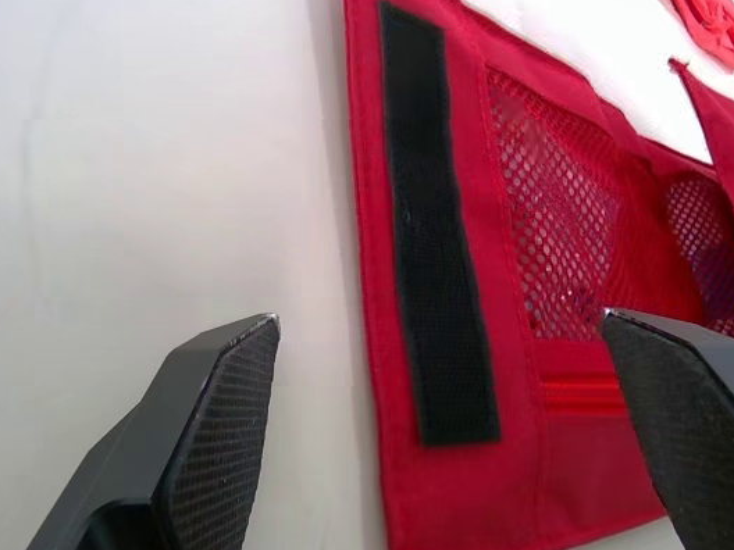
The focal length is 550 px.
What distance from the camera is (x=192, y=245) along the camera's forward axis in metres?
0.11

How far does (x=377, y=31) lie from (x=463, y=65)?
0.102 ft

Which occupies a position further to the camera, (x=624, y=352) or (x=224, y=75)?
(x=224, y=75)

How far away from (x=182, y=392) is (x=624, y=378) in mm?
73

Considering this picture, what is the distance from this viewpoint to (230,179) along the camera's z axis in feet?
0.39

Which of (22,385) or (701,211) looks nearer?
(22,385)

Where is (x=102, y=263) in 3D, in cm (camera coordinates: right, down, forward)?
(-4.7, -0.2, 9.9)

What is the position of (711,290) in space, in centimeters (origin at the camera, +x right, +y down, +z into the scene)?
(15.1, 0.7, 23.1)

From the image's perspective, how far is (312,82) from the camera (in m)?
0.15

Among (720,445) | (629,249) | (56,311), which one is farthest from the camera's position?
(629,249)

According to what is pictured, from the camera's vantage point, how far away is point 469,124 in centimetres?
16.1

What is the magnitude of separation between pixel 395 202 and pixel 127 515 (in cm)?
9.7

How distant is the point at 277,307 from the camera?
11.3cm

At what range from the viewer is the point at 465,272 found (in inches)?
5.53

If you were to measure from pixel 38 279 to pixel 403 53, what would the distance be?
0.11m

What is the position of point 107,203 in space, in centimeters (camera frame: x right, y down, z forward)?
(-4.8, -1.3, 10.3)

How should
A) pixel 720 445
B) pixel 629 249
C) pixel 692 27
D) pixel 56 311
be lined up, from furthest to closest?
1. pixel 692 27
2. pixel 629 249
3. pixel 56 311
4. pixel 720 445

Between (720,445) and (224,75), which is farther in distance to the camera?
(224,75)

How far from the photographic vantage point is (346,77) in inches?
6.13

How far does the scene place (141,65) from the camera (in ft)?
0.38

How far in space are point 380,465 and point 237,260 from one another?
52 mm

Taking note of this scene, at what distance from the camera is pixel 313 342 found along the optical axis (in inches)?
4.52
